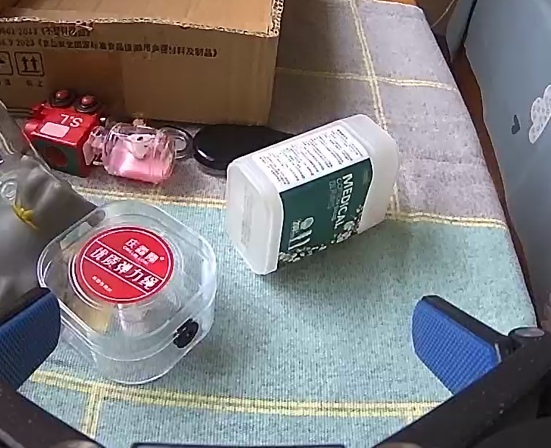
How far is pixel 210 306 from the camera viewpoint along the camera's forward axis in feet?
0.87

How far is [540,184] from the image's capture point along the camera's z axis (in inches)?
34.72

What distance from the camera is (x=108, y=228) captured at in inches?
10.22

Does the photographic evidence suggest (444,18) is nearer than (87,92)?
No

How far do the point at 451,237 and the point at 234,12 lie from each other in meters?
0.29

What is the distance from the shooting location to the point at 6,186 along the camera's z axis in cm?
26.3

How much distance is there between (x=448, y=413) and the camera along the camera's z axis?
0.228ft

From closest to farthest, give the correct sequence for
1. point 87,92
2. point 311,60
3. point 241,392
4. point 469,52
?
point 241,392, point 87,92, point 311,60, point 469,52

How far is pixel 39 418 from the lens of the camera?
0.07 metres

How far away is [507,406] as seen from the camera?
0.07 m

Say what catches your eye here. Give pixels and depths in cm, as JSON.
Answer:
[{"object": "red toy block", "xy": [60, 137], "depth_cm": 32.0}, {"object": "grey figurine", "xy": [22, 231], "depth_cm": 25.0}, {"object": "pink bottle", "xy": [139, 152], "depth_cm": 32.7}, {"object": "empty cardboard box", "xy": [107, 49], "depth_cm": 32.8}, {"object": "white medical bottle", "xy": [313, 191], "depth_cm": 26.7}]

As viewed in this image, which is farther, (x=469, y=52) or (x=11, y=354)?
(x=469, y=52)

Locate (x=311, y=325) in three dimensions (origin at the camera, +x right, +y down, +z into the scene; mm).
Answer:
(19, 53, 283)

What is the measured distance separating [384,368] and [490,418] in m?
0.21

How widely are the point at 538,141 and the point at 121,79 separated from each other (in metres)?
0.80

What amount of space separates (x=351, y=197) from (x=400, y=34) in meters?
0.29

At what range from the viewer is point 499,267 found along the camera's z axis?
0.32 metres

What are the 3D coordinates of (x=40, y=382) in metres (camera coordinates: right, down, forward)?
(-0.111, 0.078, 0.240)
